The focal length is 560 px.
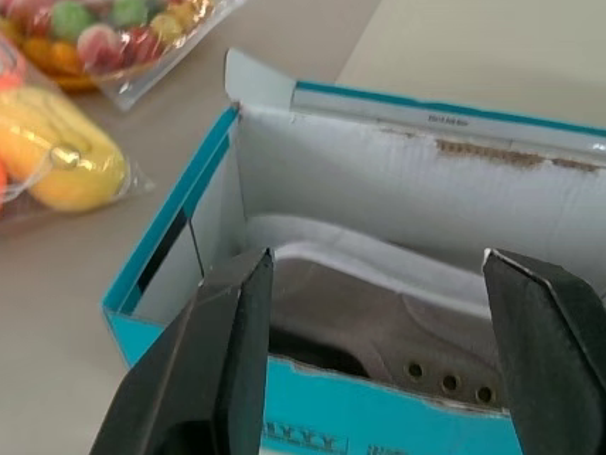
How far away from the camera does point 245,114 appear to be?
0.253 meters

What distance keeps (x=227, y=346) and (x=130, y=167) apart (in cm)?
28.8

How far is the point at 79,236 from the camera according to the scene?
0.330 metres

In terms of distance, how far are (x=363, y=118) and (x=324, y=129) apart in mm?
83

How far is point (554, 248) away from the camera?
250 mm

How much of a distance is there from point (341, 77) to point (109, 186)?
0.212m

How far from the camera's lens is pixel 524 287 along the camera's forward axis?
0.082 meters

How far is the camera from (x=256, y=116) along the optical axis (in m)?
0.252

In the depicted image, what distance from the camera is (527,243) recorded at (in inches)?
9.98

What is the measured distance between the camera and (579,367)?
6.4cm

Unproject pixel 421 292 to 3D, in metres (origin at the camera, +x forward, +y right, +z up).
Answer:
(0.212, 0.045, -0.025)

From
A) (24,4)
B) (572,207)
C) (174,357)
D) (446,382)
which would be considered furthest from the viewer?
(24,4)

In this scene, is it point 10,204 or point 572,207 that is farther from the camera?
point 10,204

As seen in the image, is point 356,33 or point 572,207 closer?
point 572,207

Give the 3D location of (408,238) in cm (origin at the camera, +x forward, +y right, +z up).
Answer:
(27.0, 5.2, -0.6)

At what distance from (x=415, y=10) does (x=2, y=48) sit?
1.161 feet

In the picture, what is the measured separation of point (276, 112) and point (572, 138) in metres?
0.173

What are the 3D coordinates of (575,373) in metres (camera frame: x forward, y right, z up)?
(0.064, 0.033, -0.018)

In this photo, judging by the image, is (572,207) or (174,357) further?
(572,207)

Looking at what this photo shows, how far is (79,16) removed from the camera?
0.400 meters

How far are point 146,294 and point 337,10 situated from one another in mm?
406

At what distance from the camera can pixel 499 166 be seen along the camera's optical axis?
0.778 feet

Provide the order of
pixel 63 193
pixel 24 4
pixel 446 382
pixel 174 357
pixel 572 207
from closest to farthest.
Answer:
pixel 174 357, pixel 446 382, pixel 572 207, pixel 63 193, pixel 24 4
